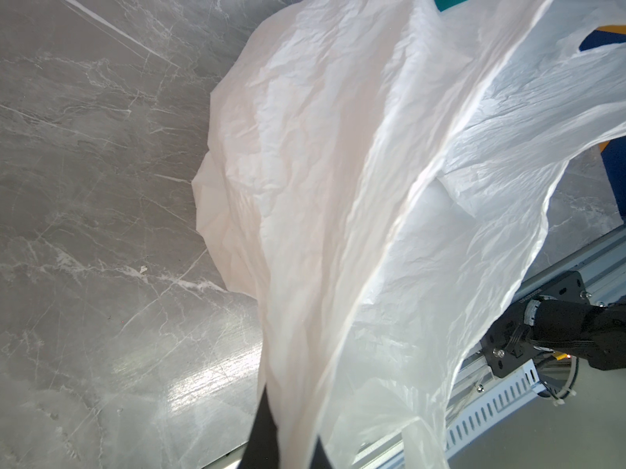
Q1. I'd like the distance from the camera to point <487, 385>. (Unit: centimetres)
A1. 38.3 centimeters

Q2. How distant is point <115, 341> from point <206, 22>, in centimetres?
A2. 33.6 centimeters

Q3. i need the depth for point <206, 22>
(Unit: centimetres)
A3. 28.5 centimeters

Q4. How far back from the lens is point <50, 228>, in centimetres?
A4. 22.4 centimeters

